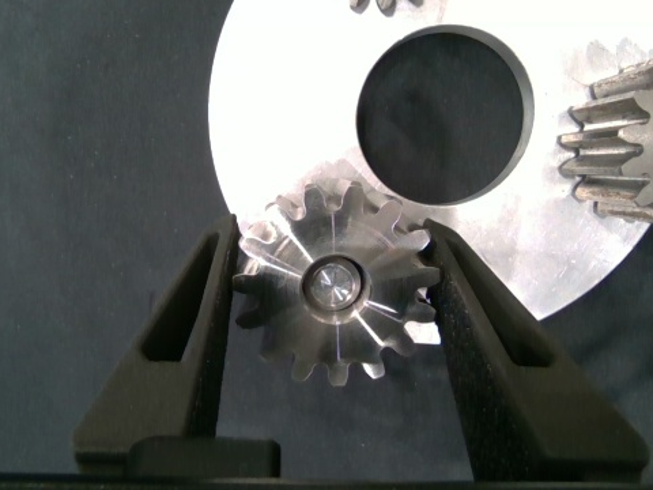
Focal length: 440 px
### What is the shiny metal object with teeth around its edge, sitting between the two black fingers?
A gear

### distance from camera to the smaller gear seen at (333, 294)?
From the viewpoint of this photo, the smaller gear seen at (333, 294) is 103 mm away.

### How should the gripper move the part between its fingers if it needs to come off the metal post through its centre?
Grip it firmly on both sides and pull it straight along the post without tilting it.

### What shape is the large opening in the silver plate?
Circular

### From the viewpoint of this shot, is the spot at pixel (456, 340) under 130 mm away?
yes

